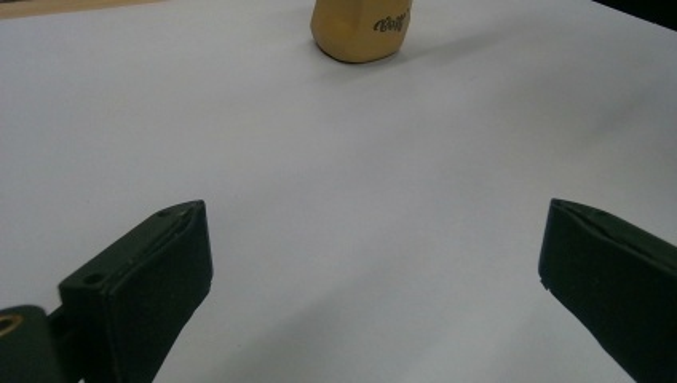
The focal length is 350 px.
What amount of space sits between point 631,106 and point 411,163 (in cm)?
23.4

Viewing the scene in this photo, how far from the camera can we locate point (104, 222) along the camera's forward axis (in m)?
0.164

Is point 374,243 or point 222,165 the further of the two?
point 222,165

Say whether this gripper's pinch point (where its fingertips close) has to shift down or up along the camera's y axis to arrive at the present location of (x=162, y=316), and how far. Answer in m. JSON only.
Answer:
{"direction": "down", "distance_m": 0.018}

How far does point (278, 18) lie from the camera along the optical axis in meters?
0.340

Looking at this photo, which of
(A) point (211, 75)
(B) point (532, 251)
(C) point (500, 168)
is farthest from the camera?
(A) point (211, 75)

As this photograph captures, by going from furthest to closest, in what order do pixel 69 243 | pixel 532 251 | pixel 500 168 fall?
pixel 500 168
pixel 532 251
pixel 69 243

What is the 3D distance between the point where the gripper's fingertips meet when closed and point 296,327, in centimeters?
6.1

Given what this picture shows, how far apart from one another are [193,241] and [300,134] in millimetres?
152

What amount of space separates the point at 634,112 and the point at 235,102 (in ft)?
1.077

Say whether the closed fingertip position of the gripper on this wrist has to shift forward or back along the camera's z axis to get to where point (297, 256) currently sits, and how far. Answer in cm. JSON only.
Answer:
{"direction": "forward", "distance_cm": 5.0}

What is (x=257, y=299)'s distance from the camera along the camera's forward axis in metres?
0.147

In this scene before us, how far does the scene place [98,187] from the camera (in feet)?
0.582

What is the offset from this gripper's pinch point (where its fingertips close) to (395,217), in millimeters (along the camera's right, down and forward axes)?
(20, 7, 72)

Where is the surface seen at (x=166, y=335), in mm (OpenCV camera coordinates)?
(-35, 30, 71)

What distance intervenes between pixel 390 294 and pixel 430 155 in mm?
104

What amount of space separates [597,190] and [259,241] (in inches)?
8.33

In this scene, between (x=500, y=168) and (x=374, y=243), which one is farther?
(x=500, y=168)

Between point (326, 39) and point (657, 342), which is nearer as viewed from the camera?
point (657, 342)

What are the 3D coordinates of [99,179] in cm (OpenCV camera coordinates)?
(-12.6, -0.6, 18.1)

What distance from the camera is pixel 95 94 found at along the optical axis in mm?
228

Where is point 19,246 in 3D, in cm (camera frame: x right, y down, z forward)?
(-14.0, 2.4, 15.1)

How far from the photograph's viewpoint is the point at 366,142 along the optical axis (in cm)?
22.6

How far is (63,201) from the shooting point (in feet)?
0.555

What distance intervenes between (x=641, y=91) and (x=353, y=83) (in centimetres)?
27.6

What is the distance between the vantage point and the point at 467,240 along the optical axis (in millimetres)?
181

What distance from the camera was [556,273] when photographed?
0.283ft
